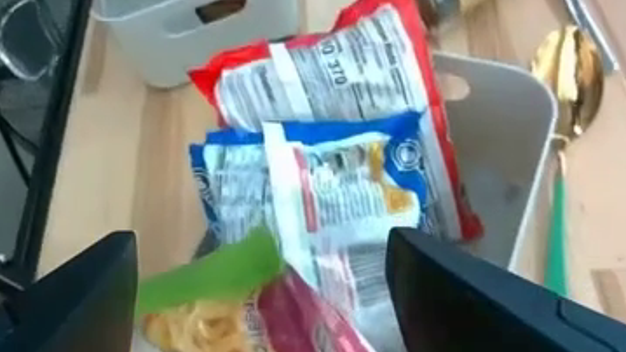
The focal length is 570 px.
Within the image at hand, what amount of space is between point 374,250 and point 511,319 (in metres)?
0.17

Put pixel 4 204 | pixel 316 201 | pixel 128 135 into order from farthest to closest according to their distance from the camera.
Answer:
1. pixel 4 204
2. pixel 128 135
3. pixel 316 201

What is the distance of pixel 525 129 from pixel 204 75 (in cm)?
15.1

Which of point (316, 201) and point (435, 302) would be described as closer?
point (435, 302)

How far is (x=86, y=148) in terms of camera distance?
0.39m

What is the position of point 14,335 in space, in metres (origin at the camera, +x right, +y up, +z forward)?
(-0.035, -0.019, 0.062)

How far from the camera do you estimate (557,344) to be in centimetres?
7.2

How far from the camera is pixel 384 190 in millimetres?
249

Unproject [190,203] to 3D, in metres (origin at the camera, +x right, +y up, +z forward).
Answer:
(-0.078, -0.017, 0.357)

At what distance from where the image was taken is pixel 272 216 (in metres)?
0.24

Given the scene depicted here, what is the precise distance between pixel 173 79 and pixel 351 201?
207mm

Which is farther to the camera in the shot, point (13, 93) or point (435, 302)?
point (13, 93)

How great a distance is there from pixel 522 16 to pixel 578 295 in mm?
190

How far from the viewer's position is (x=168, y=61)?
0.38 metres

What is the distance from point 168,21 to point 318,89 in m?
0.14

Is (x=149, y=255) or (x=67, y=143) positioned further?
(x=67, y=143)

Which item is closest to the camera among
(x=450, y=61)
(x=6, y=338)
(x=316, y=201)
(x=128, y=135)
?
(x=6, y=338)

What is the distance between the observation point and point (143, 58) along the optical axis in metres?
0.37

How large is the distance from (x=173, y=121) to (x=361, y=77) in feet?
0.59

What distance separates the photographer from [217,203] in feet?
0.83

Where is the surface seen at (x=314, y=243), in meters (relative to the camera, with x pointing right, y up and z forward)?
(0.000, -0.028, 0.243)

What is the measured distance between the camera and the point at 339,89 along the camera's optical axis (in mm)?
263

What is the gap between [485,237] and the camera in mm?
315
